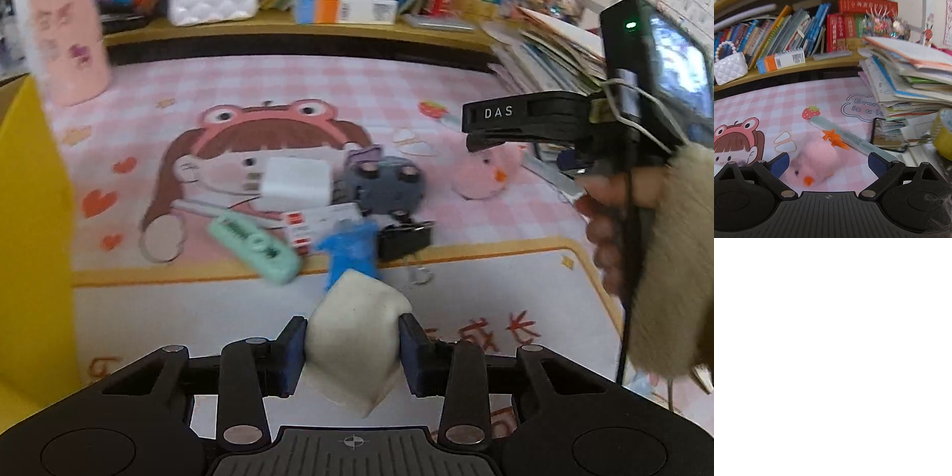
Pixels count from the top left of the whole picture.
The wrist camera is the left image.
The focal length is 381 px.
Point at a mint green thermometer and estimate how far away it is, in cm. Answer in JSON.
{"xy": [252, 243], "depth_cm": 24.3}
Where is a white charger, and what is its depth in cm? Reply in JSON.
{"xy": [295, 182], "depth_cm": 27.4}
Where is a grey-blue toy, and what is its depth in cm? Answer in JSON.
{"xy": [391, 182], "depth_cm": 27.6}
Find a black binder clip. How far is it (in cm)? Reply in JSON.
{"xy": [405, 239], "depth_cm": 26.6}
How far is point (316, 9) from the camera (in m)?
0.47
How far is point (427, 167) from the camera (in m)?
0.35
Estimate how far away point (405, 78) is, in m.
0.48
